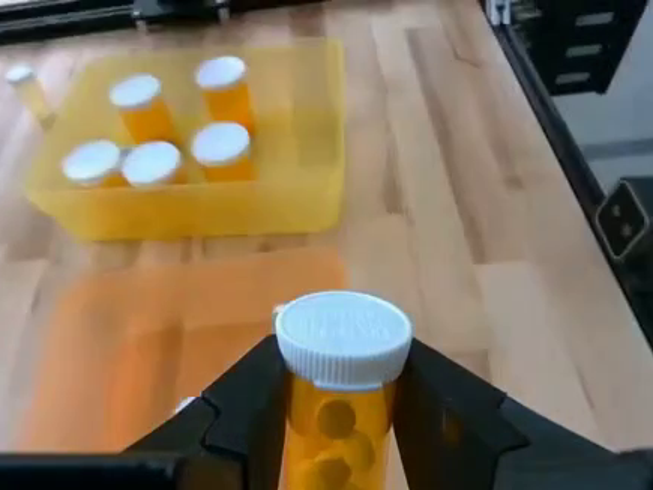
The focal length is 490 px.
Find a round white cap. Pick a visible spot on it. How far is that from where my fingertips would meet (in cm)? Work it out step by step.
Where the fingertips would meet: at (344, 359), depth: about 11.0 cm
Round white cap: at (153, 160), depth: about 38.4 cm
Forward = object depth - fingertip depth = 38.4 - 11.0 = 27.4 cm
Right of the fingertips: about -12.5 cm
Down from the fingertips: about -10.9 cm
Straight-line distance = sqrt(forward^2 + right^2 + down^2) = sqrt(27.4^2 + (-12.5)^2 + (-10.9)^2) = 32.0 cm
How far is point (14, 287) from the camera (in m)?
0.417
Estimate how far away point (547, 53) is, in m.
0.699
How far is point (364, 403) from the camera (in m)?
0.090
